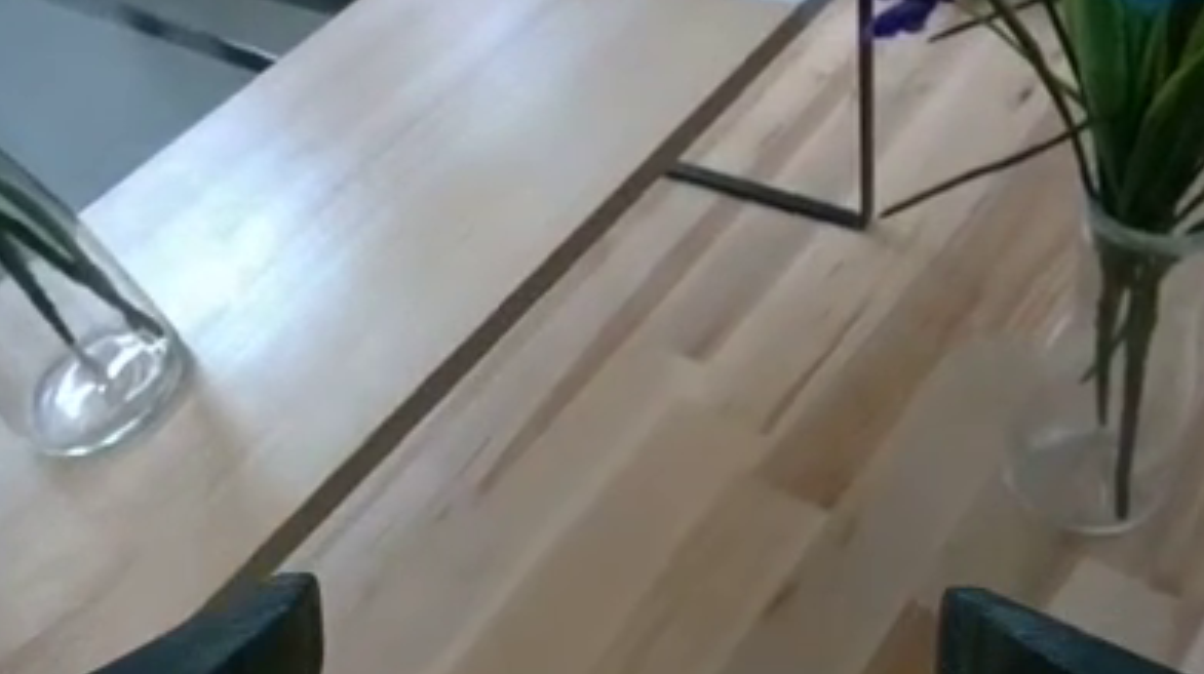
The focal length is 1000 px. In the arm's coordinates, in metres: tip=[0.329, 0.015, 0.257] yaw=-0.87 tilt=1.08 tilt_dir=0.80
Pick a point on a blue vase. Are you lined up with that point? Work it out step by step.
Blue vase: at (1116, 361)
Spot straight below the gripper: below the picture
Gap right in the picture ≈ 0.148 m
Gap up in the picture ≈ 0.185 m
Picture right, in the arm's axes = (cos(yaw), sin(yaw)) = (cos(-0.87), sin(-0.87)) = (0.645, -0.764)
Picture up, in the arm's axes = (-sin(yaw), cos(yaw)) = (0.764, 0.645)
Move = gap right × picture right + gap up × picture up = 0.148 × (0.645, -0.764) + 0.185 × (0.764, 0.645) = (0.237, 0.006) m
Goal = tip + move = (0.329, 0.015) + (0.237, 0.006) = (0.566, 0.021) m
Distance to move = √(0.237² + 0.006²) = 0.237 m
Lined up (within 0.02 m)? 0.237 ≥ 0.02, so no
